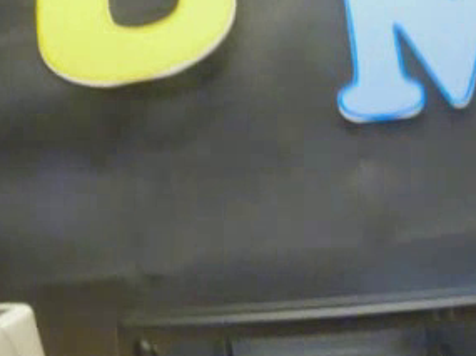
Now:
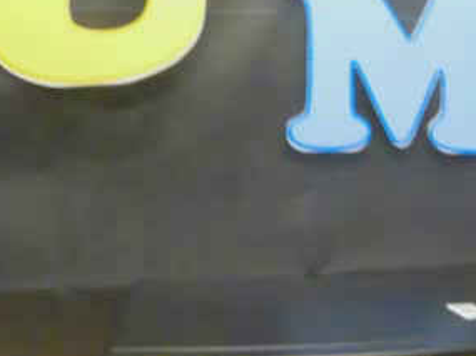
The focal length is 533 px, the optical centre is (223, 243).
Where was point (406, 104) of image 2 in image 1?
[459, 62]
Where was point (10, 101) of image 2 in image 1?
[68, 104]
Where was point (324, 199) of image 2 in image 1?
[385, 167]
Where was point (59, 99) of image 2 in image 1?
[113, 97]
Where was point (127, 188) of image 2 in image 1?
[187, 174]
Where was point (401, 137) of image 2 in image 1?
[459, 97]
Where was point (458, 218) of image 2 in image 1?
out of view
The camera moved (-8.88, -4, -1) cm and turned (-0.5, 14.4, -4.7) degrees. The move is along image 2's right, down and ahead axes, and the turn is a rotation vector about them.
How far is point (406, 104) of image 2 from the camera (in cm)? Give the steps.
Same point in image 1: (459, 62)
Lens distortion: too large to triangulate
Estimated depth: about 69.6 cm
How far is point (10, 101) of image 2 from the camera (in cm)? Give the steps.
Same point in image 1: (68, 104)
Lens distortion: too large to triangulate
Estimated depth: about 64.2 cm
